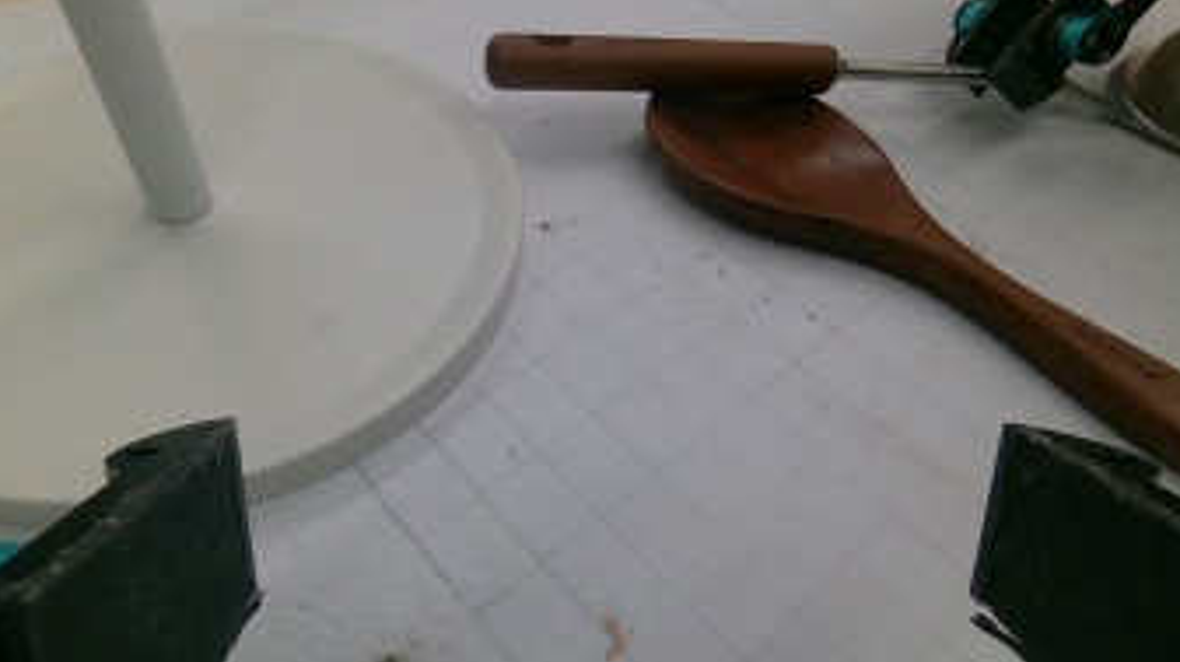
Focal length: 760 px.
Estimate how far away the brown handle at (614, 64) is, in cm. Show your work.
Actual span ≈ 12.5 cm
Endpoints: (487, 60), (837, 72)
Apparent span = sqrt((837 - 487)^2 + (72 - 60)^2) = 350 px
Distance = focal length * actual span / apparent span = 760 * 12.5 / 350 = 27.1 cm
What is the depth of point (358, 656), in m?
0.167
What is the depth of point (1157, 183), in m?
0.284
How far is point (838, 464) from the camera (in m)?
0.203
